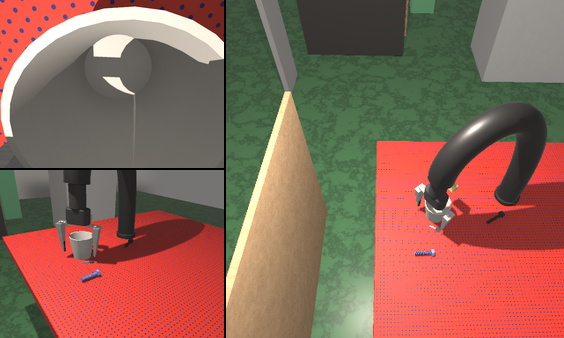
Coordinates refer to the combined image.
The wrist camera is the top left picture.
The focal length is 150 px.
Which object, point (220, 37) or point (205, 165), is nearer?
point (205, 165)

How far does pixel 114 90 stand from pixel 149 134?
0.166 feet

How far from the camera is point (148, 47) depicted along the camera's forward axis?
11.0 centimetres

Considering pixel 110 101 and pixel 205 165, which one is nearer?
pixel 205 165

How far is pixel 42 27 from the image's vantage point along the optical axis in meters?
0.12

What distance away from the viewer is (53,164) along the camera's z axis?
73 millimetres

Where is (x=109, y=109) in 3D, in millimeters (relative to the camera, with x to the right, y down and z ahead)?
(-2, 22, 127)

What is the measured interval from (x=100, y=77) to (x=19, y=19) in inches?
3.01

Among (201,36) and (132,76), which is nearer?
(201,36)

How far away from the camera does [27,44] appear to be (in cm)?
12.4

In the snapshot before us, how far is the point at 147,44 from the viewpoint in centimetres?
10.5

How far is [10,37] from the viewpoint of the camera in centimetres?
12.2

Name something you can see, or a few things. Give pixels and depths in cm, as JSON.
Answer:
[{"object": "cup", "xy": [118, 94], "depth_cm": 13.8}]

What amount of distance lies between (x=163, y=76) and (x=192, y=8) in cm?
5.5

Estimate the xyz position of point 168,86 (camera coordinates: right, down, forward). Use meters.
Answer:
(0.038, 0.002, 0.102)

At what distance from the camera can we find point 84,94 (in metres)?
0.12

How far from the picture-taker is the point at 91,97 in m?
0.13
